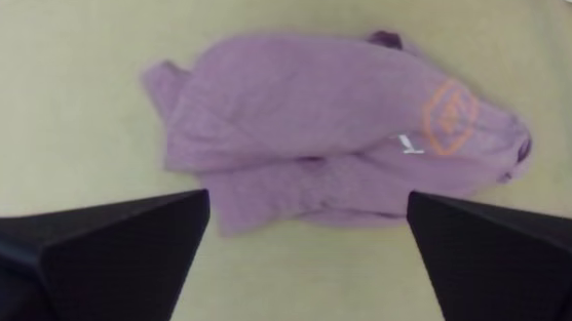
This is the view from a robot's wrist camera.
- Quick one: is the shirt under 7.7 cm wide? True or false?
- false
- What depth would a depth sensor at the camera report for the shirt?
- 27.1 cm
